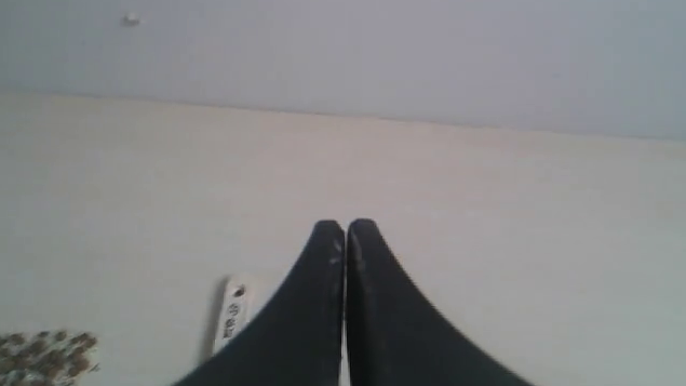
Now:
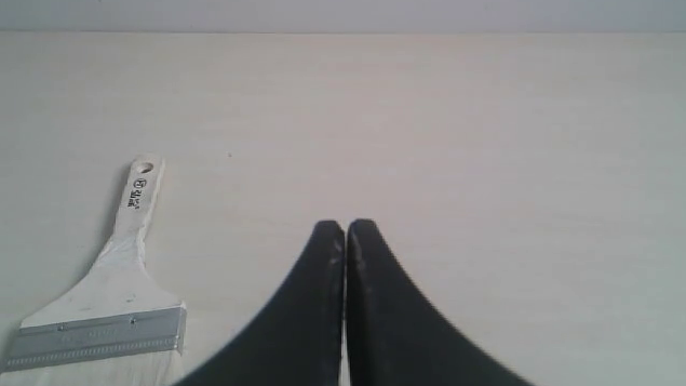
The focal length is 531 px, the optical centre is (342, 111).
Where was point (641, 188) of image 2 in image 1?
out of view
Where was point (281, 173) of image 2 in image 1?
hidden
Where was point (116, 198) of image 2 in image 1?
[212, 324]
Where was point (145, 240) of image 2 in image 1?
hidden
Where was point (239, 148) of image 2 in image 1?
hidden
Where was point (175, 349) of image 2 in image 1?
out of view
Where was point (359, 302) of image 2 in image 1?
on the gripper
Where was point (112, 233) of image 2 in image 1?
hidden
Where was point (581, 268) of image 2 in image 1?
out of view
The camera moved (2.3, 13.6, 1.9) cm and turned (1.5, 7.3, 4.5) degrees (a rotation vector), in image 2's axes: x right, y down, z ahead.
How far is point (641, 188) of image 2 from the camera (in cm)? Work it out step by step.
Same point in image 1: out of view, so can't triangulate
Depth by eye ≈ 42.3 cm
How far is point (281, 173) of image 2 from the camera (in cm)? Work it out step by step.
Same point in image 1: hidden, so can't triangulate
Depth by eye ≈ 44.2 cm
